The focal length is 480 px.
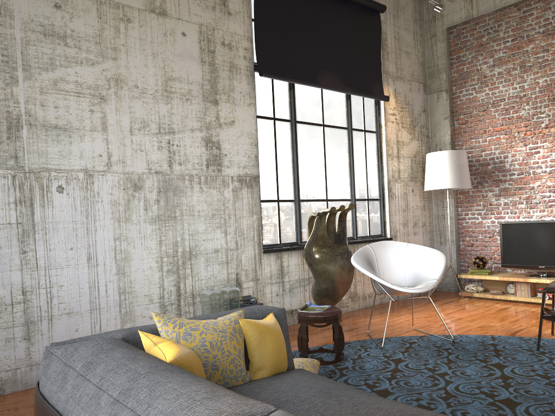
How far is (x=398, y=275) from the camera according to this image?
5384 millimetres

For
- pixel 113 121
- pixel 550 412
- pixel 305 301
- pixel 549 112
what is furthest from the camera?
pixel 549 112

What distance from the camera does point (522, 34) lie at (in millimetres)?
7085

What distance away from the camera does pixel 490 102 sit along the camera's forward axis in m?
7.48

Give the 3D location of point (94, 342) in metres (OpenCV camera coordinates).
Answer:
(-0.77, 0.50, 2.01)

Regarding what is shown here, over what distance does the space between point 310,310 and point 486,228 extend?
444 centimetres

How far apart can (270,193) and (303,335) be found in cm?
218

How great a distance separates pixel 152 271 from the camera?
4827mm

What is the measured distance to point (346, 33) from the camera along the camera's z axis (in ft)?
22.3

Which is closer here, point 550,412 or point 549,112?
point 550,412

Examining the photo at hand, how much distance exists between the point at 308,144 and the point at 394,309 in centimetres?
258

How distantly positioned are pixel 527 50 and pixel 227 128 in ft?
15.6

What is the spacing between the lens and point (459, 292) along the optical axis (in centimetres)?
738

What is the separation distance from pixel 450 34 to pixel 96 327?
7.04 metres

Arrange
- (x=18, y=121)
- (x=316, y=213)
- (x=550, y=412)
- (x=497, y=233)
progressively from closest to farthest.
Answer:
(x=550, y=412) → (x=18, y=121) → (x=316, y=213) → (x=497, y=233)

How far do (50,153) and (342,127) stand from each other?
13.2 ft

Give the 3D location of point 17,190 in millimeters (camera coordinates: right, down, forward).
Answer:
(-2193, -275, 4054)

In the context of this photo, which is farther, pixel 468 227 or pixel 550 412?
pixel 468 227

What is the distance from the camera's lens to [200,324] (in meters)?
2.24

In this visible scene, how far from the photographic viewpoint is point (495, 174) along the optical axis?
7.47 meters

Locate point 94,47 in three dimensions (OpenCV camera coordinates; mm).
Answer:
(-1721, -1648, 4507)

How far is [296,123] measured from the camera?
6320 millimetres
